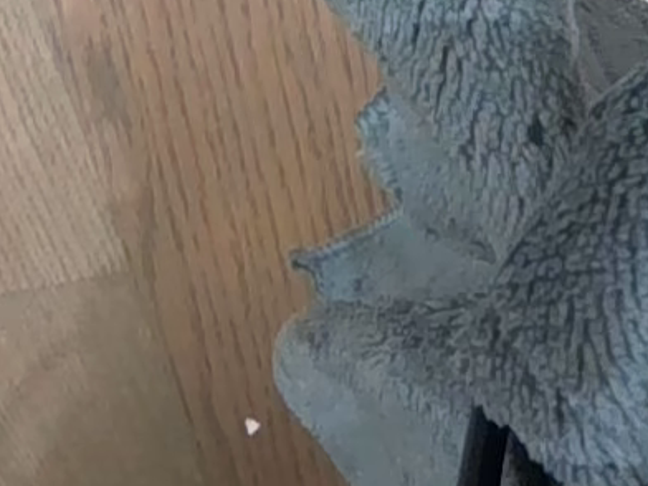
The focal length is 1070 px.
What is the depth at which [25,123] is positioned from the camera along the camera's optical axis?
0.481m

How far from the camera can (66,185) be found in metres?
0.487

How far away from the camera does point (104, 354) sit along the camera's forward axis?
1.664ft

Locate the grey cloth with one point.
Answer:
(592, 227)

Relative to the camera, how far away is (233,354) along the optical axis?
49.4 cm

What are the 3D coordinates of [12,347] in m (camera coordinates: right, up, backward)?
(-0.138, -0.050, -0.516)

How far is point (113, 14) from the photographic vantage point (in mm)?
460

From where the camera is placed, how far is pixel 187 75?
0.461m

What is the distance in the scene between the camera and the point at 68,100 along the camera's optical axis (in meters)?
0.474

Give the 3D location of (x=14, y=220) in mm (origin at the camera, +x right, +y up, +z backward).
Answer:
(-130, 7, -496)

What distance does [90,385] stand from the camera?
51.4cm
